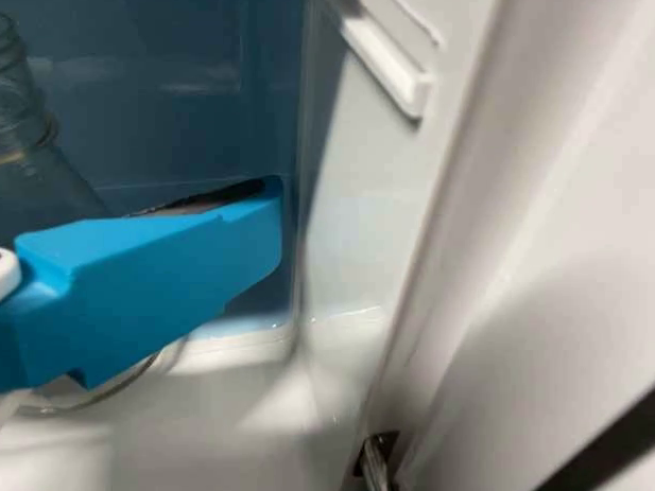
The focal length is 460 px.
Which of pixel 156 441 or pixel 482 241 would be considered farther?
pixel 156 441

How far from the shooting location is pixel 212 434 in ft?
0.647

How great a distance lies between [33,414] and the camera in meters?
0.197

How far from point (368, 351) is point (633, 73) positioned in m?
0.093

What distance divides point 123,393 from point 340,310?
0.118 metres

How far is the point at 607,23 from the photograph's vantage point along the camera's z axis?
66 mm

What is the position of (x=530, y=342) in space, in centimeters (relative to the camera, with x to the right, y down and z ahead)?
(4.0, 1.9, 9.2)

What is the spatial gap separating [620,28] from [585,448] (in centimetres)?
7.0

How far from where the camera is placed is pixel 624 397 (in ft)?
0.249

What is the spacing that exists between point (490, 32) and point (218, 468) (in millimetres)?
183

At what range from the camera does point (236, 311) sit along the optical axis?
9.37 inches

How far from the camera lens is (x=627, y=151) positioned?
0.068m

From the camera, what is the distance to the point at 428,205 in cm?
9.1

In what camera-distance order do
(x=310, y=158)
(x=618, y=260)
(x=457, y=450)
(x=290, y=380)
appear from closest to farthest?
1. (x=618, y=260)
2. (x=457, y=450)
3. (x=310, y=158)
4. (x=290, y=380)

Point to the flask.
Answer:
[9, 133]

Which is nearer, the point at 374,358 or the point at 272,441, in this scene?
the point at 374,358

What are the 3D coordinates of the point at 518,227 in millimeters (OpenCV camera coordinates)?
(37, -3, 90)

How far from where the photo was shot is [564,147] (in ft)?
0.255
